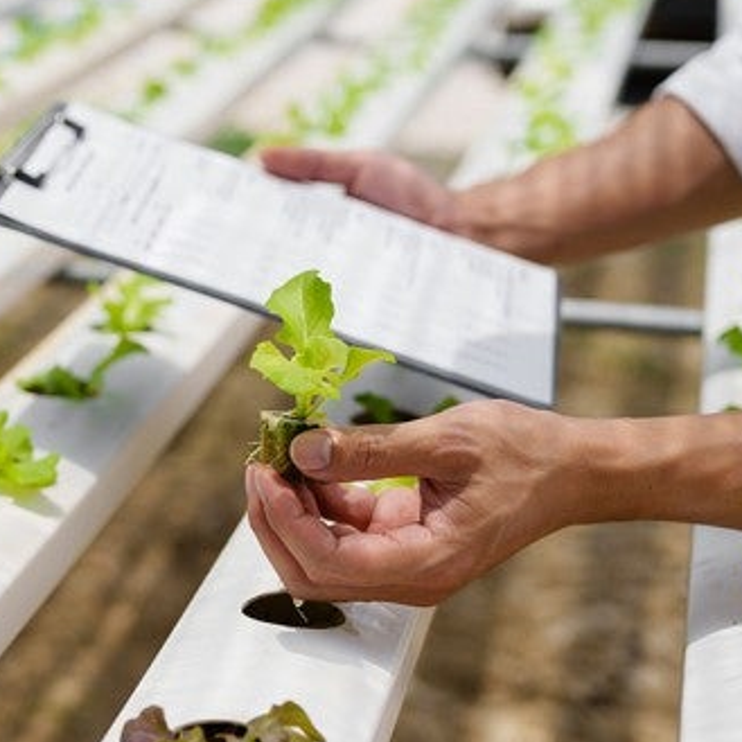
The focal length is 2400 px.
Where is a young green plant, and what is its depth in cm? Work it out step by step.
Position in the image: (303, 364)
Edge pixels: (280, 472), (321, 278)
Apparent size = sqrt((321 - 280)^2 + (472 - 278)^2) = 198 px
True size: about 8.9 cm
Distance = focal length * true size / apparent size = 2400 * 8.9 / 198 = 107.9 cm
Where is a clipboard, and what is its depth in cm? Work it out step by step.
Position in the image: (278, 242)
Edge pixels: (3, 156), (553, 341)
Apparent size = sqrt((553 - 3)^2 + (341 - 156)^2) = 580 px
True size: about 31.4 cm
Distance = focal length * true size / apparent size = 2400 * 31.4 / 580 = 129.9 cm
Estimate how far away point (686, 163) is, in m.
1.51
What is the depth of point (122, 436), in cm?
133.7
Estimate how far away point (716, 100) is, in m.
1.49
